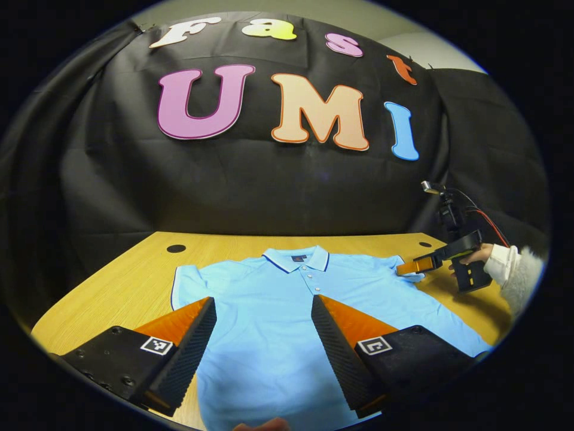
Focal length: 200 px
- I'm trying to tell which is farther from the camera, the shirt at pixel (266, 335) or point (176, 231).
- Looks like point (176, 231).
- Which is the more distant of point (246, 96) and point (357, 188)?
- Looks like point (357, 188).
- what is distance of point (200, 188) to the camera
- It's roughly 0.51 meters from the lens.
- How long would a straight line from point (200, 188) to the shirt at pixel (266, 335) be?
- I'd say 0.47 meters.
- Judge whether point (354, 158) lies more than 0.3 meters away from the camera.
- Yes.
